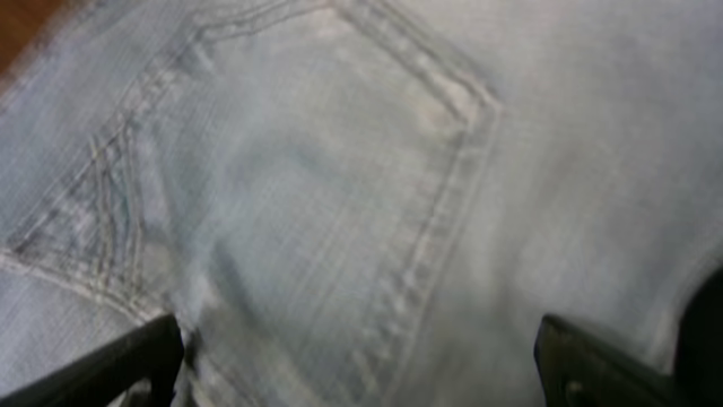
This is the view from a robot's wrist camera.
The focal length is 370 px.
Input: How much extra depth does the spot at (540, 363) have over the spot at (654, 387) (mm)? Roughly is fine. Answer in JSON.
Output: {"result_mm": 34}
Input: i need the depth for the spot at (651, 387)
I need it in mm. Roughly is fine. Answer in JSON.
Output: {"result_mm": 60}
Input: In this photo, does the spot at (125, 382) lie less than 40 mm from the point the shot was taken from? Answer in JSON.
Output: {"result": false}
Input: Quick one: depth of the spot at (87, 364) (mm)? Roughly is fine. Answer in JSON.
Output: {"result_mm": 67}
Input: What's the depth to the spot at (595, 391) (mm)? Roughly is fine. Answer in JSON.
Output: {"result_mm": 73}
